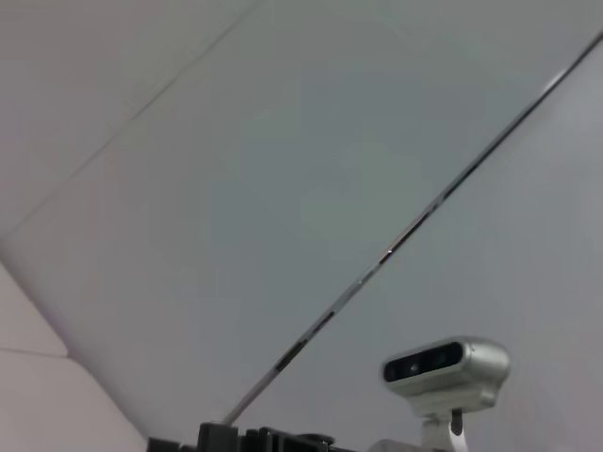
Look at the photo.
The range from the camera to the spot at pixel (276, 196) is 70 centimetres.
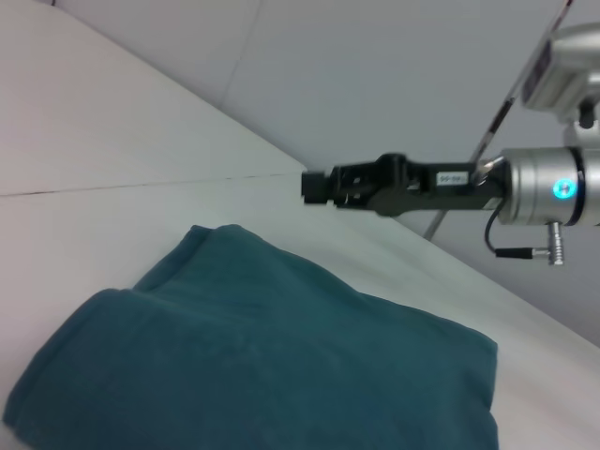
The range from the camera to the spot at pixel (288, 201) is 66 centimetres.
